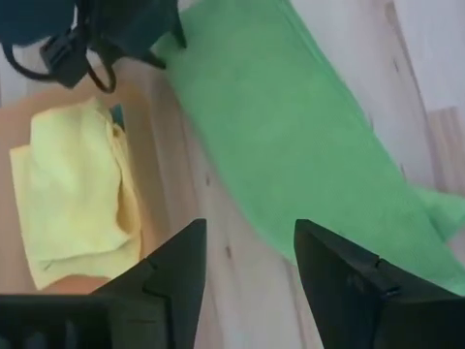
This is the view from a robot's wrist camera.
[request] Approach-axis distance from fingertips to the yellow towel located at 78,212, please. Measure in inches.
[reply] ~7 in
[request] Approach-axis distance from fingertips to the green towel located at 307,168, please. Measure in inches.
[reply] ~8 in
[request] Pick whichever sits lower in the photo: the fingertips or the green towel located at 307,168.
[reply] The fingertips
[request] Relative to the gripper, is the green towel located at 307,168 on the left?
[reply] No
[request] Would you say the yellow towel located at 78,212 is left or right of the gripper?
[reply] Left
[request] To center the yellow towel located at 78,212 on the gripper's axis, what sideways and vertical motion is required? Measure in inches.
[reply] Left by 6 in; down by 4 in
